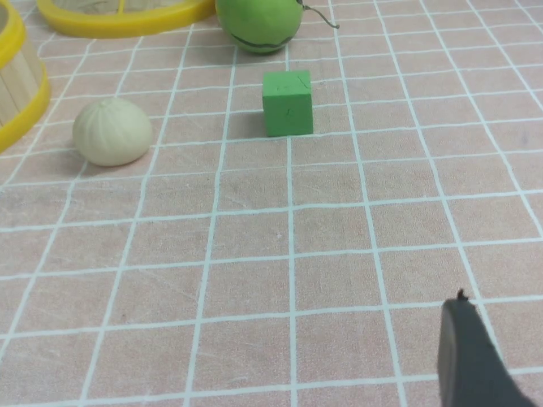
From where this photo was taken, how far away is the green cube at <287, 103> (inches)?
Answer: 14 in
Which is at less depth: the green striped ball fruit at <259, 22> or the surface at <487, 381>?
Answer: the surface at <487, 381>
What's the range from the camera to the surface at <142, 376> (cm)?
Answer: 25 cm
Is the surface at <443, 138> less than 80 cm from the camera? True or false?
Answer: true
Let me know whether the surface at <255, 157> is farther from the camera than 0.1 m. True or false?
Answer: true
